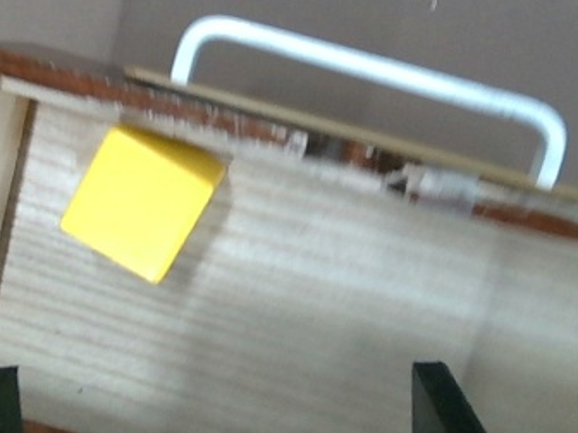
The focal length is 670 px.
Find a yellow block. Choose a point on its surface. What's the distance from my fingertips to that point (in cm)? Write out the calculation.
Where the fingertips would meet: at (216, 377), depth ≈ 16.4 cm
Yellow block: at (143, 193), depth ≈ 26.9 cm
Ahead = object depth - fingertip depth = 26.9 - 16.4 = 10.5 cm
Right of the fingertips ≈ -3.6 cm
Down from the fingertips ≈ -3.6 cm
Total distance = √(ahead² + right² + down²) = √(10.5² + (-3.6)² + (-3.6)²) = 11.7 cm
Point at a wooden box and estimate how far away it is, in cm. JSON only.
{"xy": [350, 253], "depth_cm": 31.7}
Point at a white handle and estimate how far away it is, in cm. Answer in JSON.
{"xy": [472, 97], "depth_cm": 27.6}
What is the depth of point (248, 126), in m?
0.24
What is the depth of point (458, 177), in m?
0.24
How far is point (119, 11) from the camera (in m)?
0.42
